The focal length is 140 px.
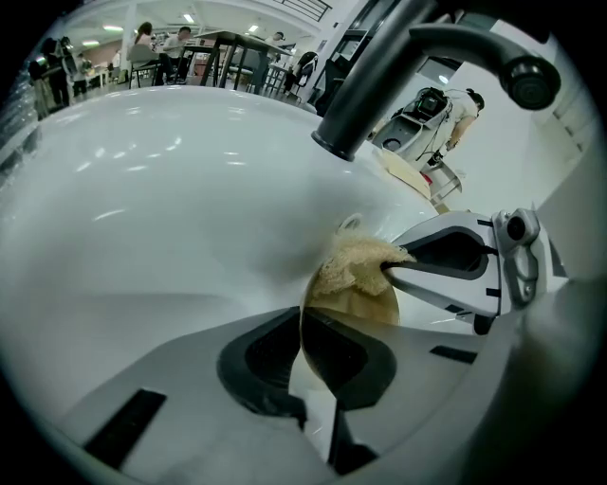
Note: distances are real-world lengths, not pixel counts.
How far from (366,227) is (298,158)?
9.7 cm

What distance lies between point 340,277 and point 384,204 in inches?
3.97

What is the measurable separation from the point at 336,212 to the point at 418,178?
25.5cm

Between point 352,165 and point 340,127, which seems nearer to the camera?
point 340,127

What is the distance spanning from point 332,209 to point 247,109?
108 millimetres

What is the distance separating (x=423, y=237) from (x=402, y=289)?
1.98 inches

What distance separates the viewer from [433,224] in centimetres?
10.8

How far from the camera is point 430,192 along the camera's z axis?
10.47 inches

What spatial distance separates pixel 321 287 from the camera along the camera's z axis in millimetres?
116

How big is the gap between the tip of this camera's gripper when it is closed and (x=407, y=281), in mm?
80

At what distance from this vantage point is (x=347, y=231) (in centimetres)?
13.6

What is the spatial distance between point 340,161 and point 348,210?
4.4cm

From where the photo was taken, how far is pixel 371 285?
12.7 centimetres

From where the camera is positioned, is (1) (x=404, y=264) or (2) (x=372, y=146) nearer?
(1) (x=404, y=264)

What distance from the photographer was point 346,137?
9.9cm

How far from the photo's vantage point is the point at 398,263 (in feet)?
0.348

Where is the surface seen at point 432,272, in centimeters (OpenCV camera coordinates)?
(10.4, 2.7, 8.8)

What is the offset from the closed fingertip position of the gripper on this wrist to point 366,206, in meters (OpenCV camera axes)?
(0.056, -0.085, 0.022)

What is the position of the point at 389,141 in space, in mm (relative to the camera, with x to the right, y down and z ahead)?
(746, -823, 963)

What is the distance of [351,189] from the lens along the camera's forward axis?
4.54 inches

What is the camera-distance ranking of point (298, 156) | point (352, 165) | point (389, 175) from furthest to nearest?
point (389, 175) → point (352, 165) → point (298, 156)

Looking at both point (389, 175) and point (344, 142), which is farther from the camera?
point (389, 175)

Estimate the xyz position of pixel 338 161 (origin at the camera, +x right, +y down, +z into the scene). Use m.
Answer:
(0.031, -0.065, 0.111)

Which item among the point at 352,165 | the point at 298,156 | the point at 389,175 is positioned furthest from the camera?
the point at 389,175

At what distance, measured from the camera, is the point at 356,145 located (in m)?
0.105
